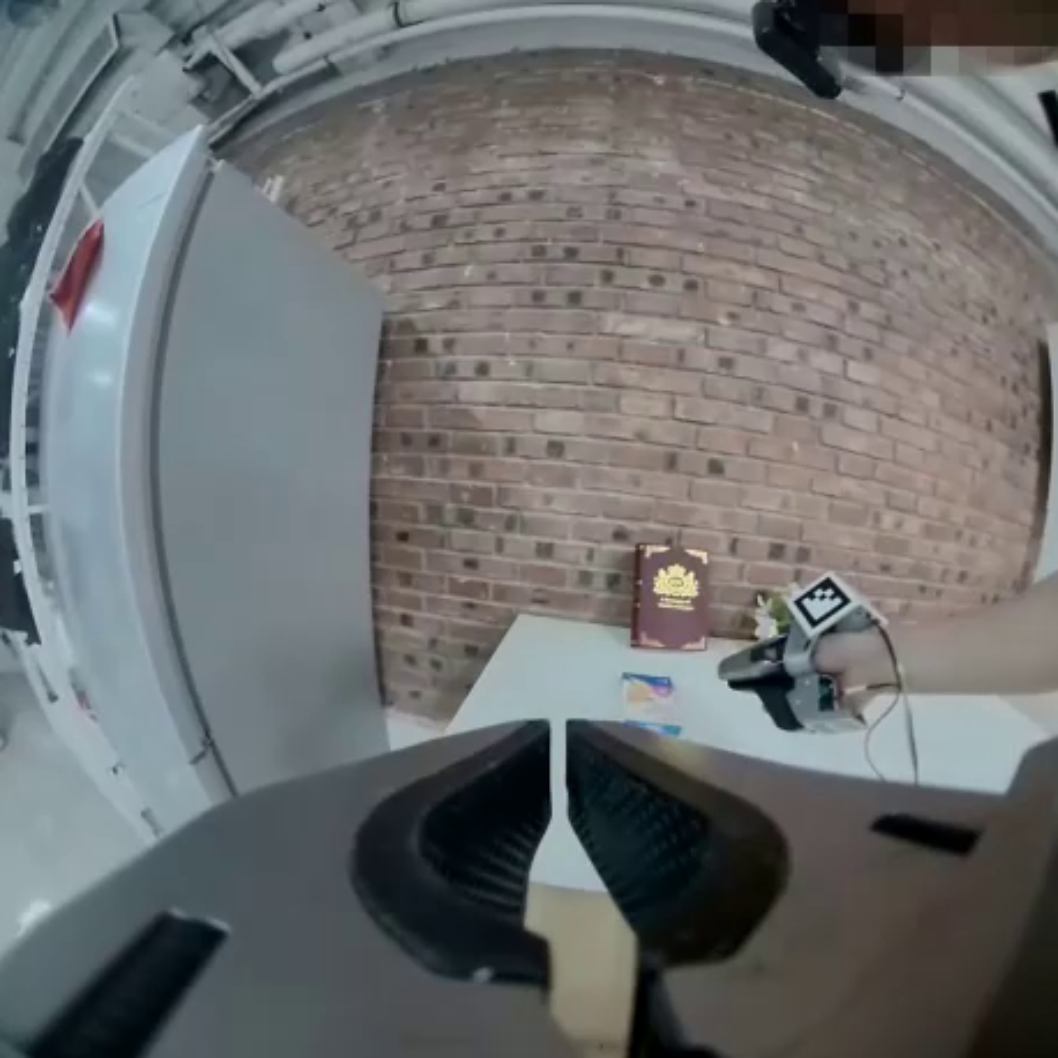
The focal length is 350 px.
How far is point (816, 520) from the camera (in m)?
0.726
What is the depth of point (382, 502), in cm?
84.0
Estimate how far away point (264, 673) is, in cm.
47.6
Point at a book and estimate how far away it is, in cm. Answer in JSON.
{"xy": [673, 599], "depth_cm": 71.0}
